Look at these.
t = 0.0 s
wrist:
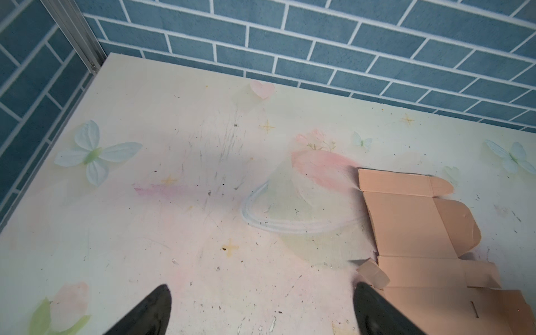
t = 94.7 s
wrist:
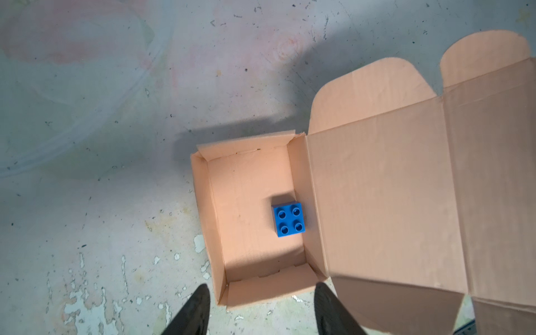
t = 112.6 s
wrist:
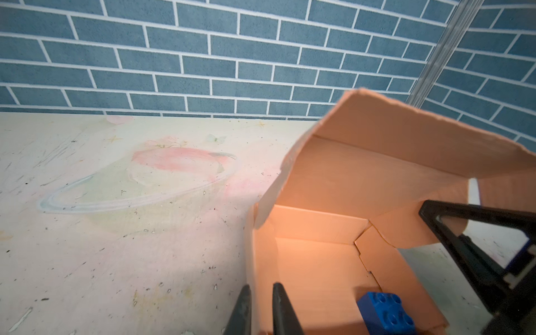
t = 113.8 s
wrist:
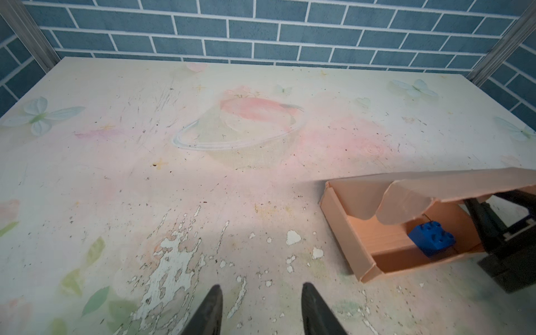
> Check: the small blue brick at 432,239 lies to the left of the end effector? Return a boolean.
False
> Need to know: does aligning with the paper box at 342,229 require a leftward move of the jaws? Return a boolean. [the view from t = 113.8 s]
False
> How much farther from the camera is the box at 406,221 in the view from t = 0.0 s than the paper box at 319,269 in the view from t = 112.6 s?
11.8 centimetres
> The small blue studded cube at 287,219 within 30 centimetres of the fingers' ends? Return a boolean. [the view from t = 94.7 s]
True
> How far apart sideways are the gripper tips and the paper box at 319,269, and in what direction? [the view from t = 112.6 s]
6.7 centimetres right
